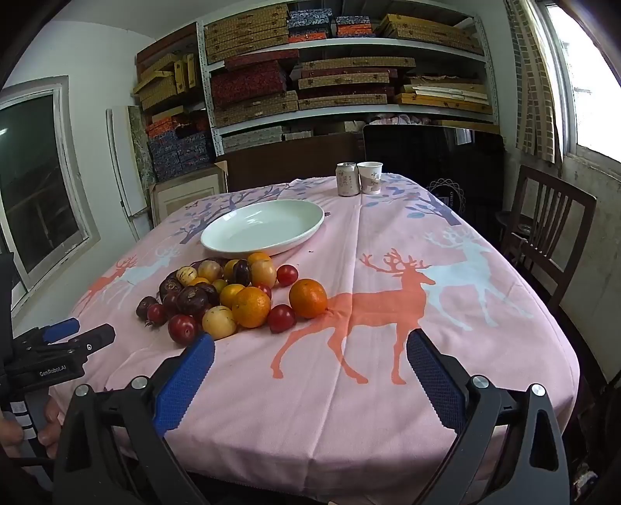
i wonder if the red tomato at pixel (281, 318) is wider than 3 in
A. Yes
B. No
B
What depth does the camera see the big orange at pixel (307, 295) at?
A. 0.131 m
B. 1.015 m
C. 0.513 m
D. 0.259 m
D
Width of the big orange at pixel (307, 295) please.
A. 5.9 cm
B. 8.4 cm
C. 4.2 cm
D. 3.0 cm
C
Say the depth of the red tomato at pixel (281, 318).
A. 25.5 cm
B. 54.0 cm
A
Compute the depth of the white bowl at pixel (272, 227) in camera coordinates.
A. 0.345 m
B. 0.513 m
B
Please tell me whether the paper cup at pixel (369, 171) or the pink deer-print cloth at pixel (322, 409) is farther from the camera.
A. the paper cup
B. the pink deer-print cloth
A
